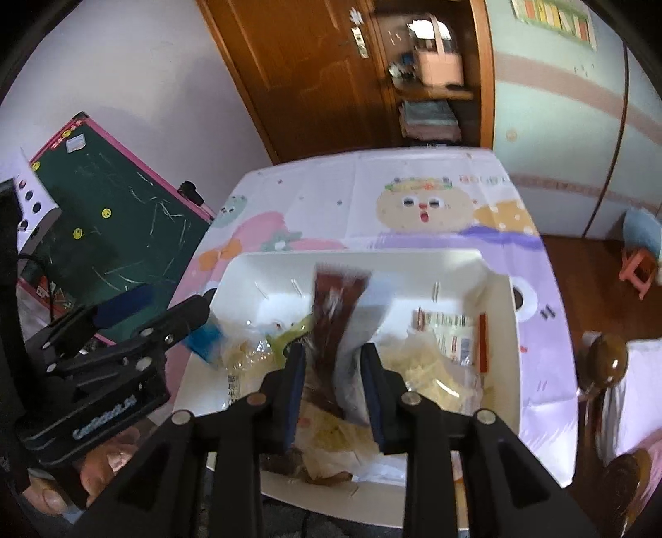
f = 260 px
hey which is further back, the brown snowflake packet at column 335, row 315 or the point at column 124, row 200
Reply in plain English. Between the point at column 124, row 200 and the brown snowflake packet at column 335, row 315, the one that lies farther from the camera is the point at column 124, row 200.
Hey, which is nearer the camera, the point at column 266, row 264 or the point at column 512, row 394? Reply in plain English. Weighing the point at column 266, row 264 against the point at column 512, row 394 for camera distance, the nearer is the point at column 512, row 394.
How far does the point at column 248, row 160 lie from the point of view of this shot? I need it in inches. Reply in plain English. The camera is separated from the point at column 248, row 160 by 54.8 inches.
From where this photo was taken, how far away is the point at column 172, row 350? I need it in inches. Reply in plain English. The point at column 172, row 350 sits 14.2 inches from the camera.
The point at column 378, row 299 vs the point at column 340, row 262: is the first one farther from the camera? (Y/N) N
